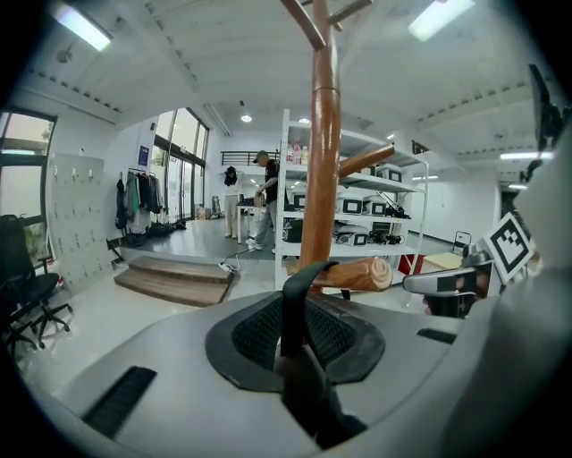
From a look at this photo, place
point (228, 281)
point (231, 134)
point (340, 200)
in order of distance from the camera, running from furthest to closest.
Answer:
point (231, 134) → point (228, 281) → point (340, 200)

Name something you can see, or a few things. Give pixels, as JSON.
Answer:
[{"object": "low peg", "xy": [353, 274]}, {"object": "person", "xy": [265, 201]}]

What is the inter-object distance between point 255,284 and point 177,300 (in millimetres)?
966

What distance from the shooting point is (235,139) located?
635.7cm

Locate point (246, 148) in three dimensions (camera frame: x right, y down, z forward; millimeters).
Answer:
(-2260, -4301, 6495)

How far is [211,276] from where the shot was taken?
1.474m

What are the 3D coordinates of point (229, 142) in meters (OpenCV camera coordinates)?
(-3.241, -4.685, 6.370)

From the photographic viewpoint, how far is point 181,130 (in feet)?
11.374

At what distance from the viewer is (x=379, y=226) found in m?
3.613

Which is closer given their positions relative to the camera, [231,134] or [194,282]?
[194,282]

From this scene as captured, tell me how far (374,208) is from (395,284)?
126.4 cm

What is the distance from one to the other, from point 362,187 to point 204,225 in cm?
429.6

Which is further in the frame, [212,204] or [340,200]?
[212,204]

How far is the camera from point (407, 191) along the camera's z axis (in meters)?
1.513

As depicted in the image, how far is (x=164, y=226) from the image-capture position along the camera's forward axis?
8.933ft

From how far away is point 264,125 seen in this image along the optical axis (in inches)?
230.66

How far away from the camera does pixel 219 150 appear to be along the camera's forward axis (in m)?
6.161

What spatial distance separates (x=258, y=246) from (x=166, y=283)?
4.900ft
